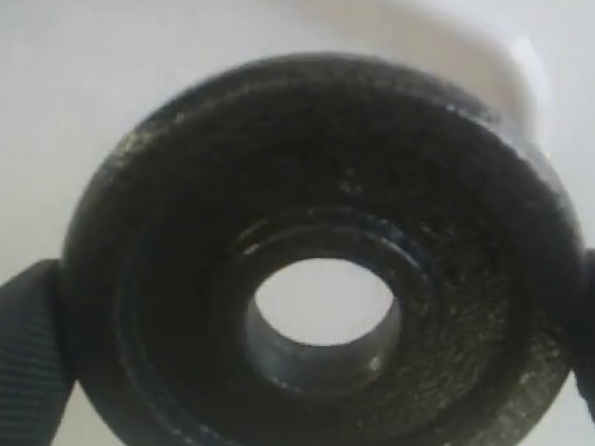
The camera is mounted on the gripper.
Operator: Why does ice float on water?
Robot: Ice floats because it is less dense than liquid water.
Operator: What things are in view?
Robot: A dark ring-shaped object with a central hole, parts of two dark gripper fingers, and a blurry white item on a pale surface.
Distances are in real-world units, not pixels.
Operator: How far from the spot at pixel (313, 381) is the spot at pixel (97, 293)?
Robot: 3.6 cm
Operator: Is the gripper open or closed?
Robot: The gripper's fingers are spread apart, so it is open.
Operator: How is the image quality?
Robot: Soft, blurry and low-resolution.
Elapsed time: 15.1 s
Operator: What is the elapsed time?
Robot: 15.1 s
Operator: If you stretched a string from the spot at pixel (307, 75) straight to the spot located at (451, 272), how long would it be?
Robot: 3.7 cm
